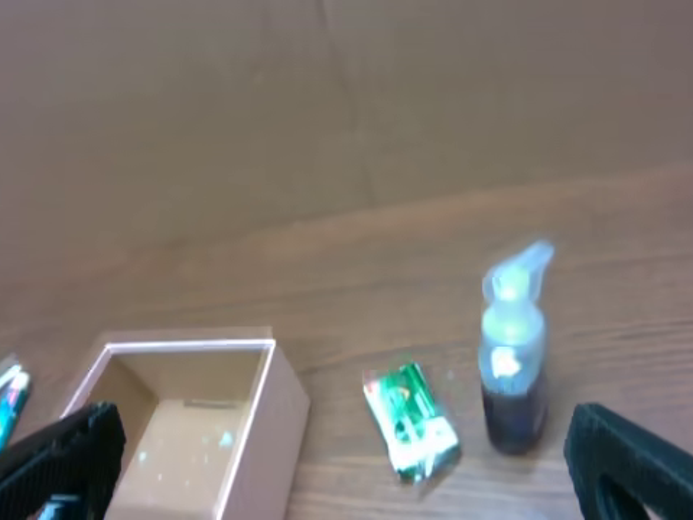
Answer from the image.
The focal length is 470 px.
what's the forward distance to the box at (202, 387) from the fingertips along the tool axis
[m] 0.31
what's the forward distance to the green soap bar at (420, 438) from the fingertips along the tool axis
[m] 0.22
what's the forward distance to the bottle at (513, 383) from the fingertips along the tool axis
[m] 0.18
tell me up or down in the wrist image to point at the green soap bar at (420, 438) down
Should you shift left or right to be lined up with the box at (202, 387)? left
Tell me whether the green soap bar at (420, 438) sits left of the fingers. True or false? false
